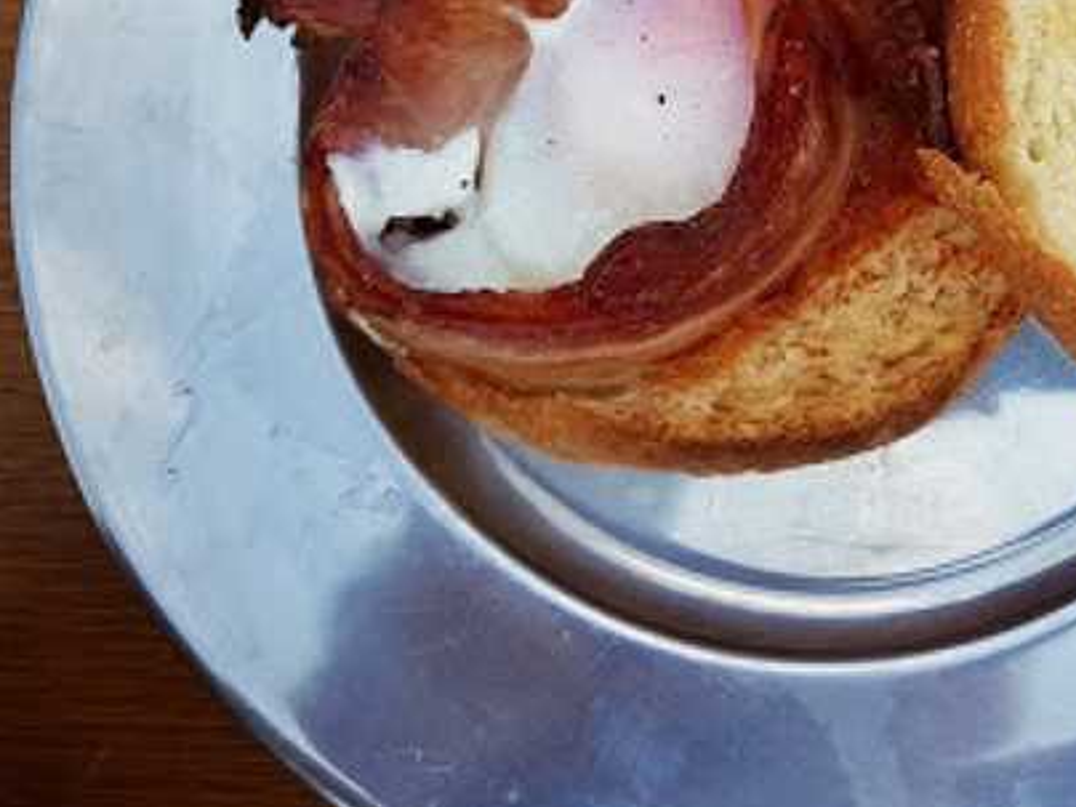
Measured along its longest side, the poached egg at (573, 134) is about 2.7 inches.
The distance between the camera and the poached egg at (573, 134) comes out to 20.0 inches.
